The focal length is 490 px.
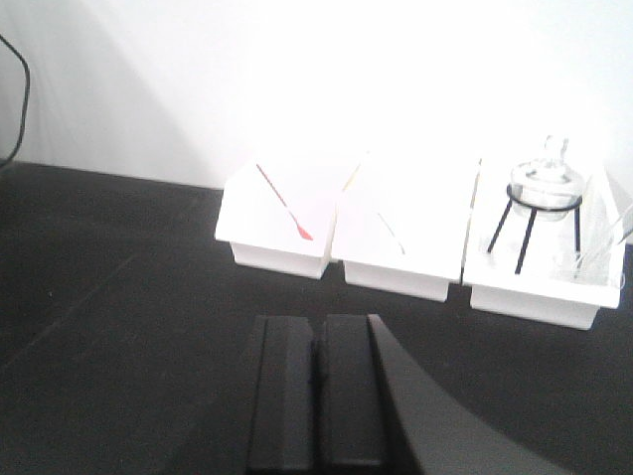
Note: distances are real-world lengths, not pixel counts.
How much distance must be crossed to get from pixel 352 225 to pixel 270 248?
0.364ft

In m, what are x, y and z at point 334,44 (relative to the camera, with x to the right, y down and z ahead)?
(0.025, -0.273, 0.687)

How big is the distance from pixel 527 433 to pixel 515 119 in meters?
0.407

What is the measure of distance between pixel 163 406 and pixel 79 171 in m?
0.649

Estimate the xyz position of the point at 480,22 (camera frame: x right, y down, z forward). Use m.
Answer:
(0.206, -0.271, 0.614)

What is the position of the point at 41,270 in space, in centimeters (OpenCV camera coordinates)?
(-37.9, 4.6, 68.3)

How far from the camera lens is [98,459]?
436 mm

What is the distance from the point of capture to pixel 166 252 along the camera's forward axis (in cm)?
71.2

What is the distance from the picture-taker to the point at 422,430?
74 millimetres

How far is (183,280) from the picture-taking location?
65.3cm

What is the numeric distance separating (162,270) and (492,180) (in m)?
0.467

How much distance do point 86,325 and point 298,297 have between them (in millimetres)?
251

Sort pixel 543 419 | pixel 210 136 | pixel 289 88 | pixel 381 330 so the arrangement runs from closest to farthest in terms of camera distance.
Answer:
pixel 381 330 < pixel 543 419 < pixel 289 88 < pixel 210 136

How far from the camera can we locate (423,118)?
2.305ft

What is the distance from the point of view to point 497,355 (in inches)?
20.72

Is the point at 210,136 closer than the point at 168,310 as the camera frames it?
No

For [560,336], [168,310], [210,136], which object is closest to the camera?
[560,336]

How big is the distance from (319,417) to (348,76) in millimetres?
674

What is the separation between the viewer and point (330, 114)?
2.444 ft

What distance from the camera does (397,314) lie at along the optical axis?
584mm

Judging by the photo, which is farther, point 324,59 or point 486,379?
point 324,59

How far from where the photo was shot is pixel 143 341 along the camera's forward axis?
22.01 inches

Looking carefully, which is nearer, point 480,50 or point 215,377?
point 215,377
